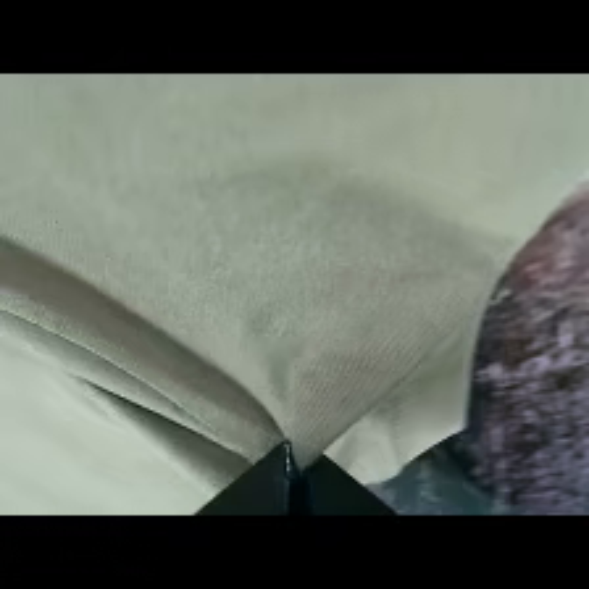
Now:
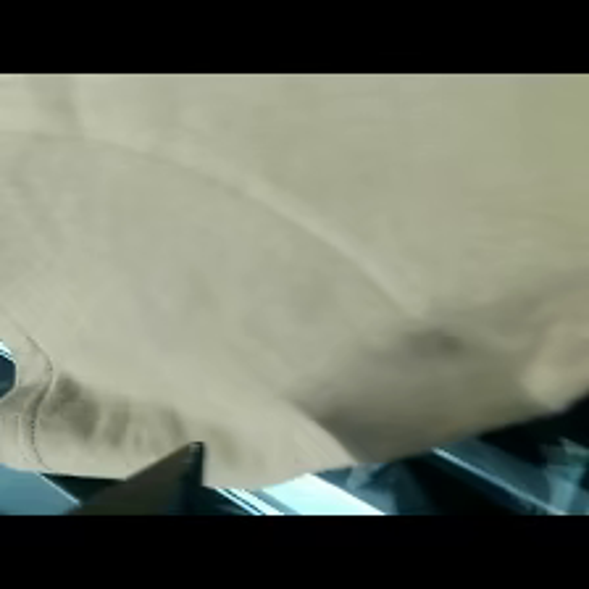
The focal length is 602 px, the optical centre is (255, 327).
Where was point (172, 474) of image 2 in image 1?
on the gripper
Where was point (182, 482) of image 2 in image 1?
on the gripper
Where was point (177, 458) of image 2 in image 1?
on the gripper
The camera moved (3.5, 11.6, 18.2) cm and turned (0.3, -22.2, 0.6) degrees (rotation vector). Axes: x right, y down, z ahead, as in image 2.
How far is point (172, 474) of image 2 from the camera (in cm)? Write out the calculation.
Same point in image 1: it moves with the camera, so can't triangulate
Depth ≈ 16.3 cm
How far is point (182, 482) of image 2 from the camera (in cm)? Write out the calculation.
Same point in image 1: it moves with the camera, so can't triangulate
Depth ≈ 16.9 cm
